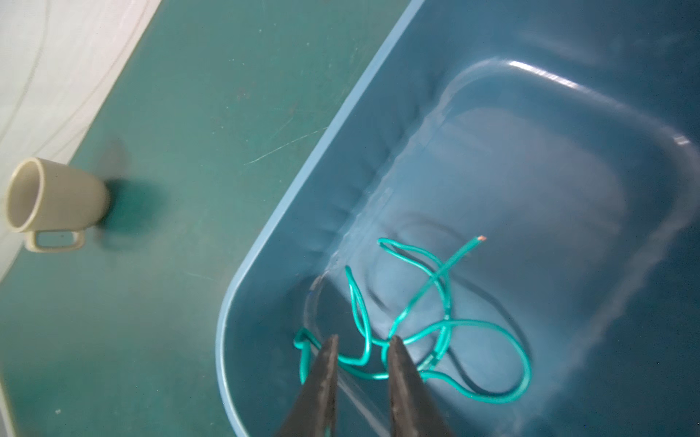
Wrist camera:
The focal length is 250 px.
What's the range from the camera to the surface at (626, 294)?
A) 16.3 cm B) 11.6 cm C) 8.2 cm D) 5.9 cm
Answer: B)
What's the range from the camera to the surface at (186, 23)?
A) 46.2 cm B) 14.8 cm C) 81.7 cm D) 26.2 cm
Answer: D)
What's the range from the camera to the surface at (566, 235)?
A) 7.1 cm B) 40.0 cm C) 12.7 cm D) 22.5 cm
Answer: C)
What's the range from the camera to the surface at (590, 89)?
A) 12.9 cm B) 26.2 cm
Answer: A)
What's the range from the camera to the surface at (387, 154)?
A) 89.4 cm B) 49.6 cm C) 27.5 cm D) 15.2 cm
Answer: D)
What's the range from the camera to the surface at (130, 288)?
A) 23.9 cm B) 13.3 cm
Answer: A)
